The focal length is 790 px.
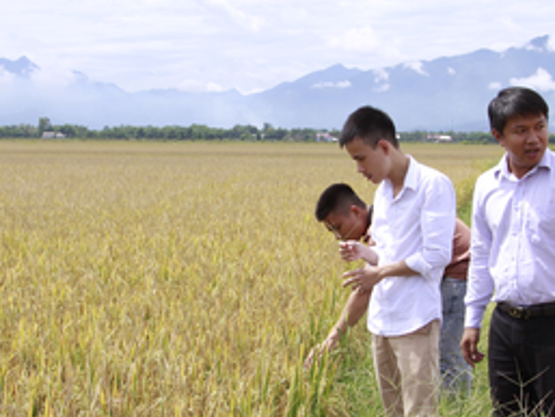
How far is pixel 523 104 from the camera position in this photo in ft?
11.0

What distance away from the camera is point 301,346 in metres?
4.35

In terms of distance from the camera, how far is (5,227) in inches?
450

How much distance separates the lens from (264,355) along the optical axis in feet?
13.6

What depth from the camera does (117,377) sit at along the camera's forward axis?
3887 mm

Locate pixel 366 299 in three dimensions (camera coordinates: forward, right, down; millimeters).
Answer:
(4225, 473, 488)

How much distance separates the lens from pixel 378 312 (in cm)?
375

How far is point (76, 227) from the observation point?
11.4m

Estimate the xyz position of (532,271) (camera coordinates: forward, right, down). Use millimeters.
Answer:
(3410, 1097, 272)

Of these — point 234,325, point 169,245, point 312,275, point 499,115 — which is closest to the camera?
point 499,115

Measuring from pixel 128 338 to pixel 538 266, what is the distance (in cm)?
247

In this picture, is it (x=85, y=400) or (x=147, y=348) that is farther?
(x=147, y=348)

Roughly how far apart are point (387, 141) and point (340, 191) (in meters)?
0.50

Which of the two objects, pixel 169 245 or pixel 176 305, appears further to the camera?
pixel 169 245

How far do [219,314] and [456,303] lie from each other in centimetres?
157

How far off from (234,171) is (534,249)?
102ft

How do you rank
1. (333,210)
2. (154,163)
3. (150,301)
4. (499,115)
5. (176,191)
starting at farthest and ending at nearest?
(154,163) > (176,191) > (150,301) > (333,210) > (499,115)

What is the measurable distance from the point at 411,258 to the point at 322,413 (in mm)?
1084

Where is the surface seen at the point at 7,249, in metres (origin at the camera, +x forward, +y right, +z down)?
(9.20, -3.17, 0.49)

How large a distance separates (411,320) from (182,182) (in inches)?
866

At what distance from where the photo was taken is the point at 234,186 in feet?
77.1

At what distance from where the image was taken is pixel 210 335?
15.2 ft
